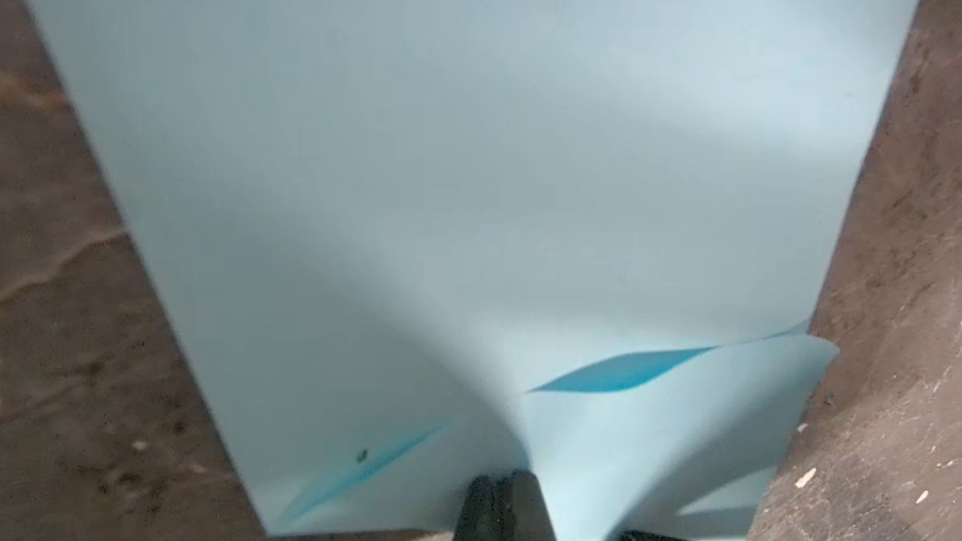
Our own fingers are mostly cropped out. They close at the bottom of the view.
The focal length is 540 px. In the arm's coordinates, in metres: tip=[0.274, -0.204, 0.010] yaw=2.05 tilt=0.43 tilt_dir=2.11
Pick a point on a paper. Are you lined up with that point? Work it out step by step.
Paper: pixel (474, 17)
Where the gripper would land: (490, 497)
Offset right in the picture: about -0.002 m
Offset up in the picture: about 0.078 m
Picture right, in the arm's axes = (cos(yaw), sin(yaw)) = (cos(2.05), sin(2.05)) = (-0.461, 0.887)
Picture up, in the arm's axes = (-sin(yaw), cos(yaw)) = (-0.887, -0.461)
Move = offset right * picture right + offset up * picture up = -0.002 * (-0.461, 0.887) + 0.078 * (-0.887, -0.461) = (-0.068, -0.038) m
New position = tip + move = (0.274, -0.204) + (-0.068, -0.038) = (0.206, -0.242) m
Distance to move = sqrt((-0.068)^2 + (-0.038)^2) = 0.078 m
Lined up (within 0.02 m)? 0.078 >= 0.02, so no
